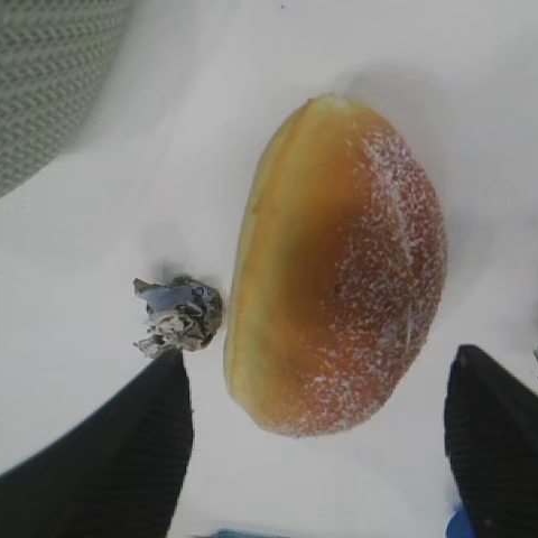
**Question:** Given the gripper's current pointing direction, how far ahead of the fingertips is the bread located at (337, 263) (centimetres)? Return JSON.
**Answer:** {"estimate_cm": 2.6}

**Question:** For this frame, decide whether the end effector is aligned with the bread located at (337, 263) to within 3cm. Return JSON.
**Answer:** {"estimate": true}

